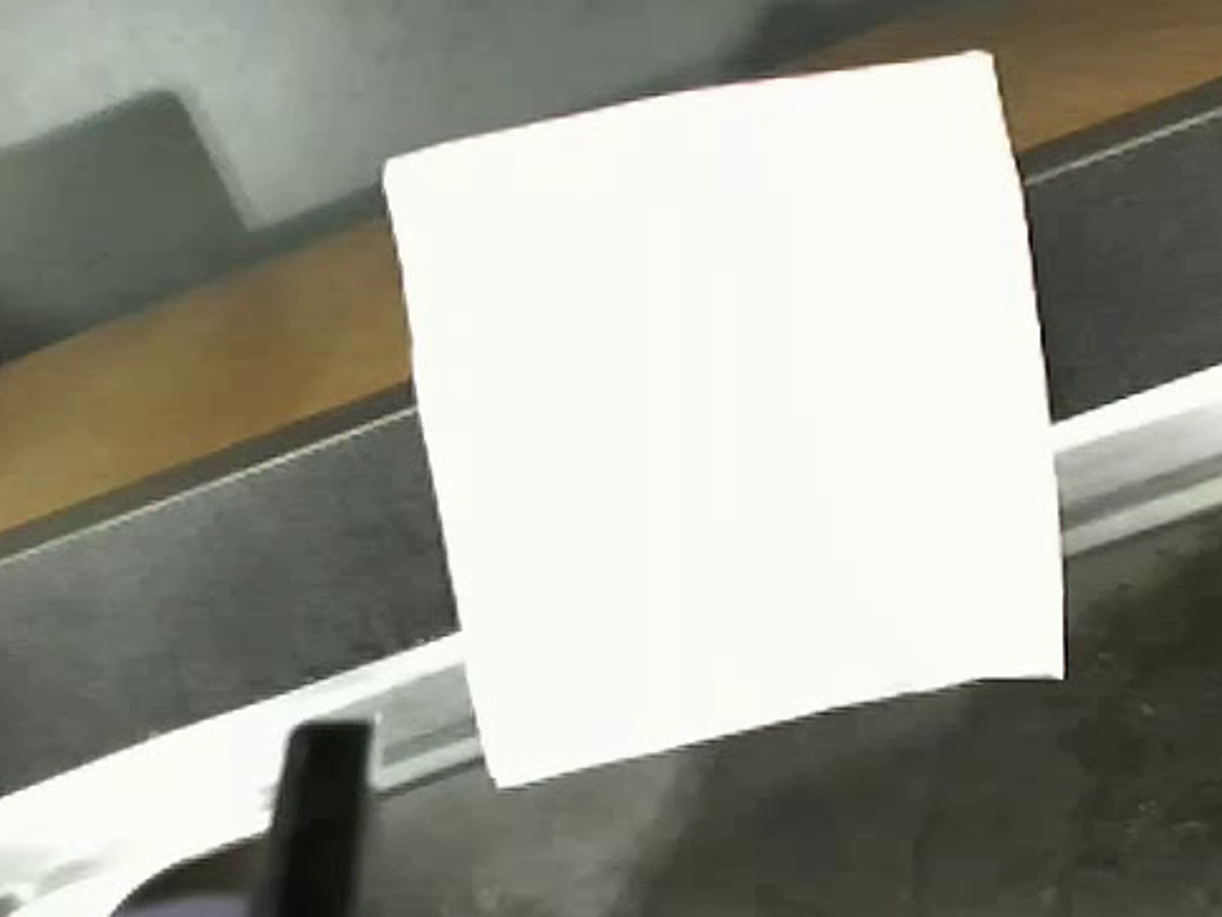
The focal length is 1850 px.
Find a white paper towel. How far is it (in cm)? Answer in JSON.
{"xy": [715, 271], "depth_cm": 42.5}
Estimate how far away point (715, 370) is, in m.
0.428
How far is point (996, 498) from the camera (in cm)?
43.5
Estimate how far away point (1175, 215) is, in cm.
42.1
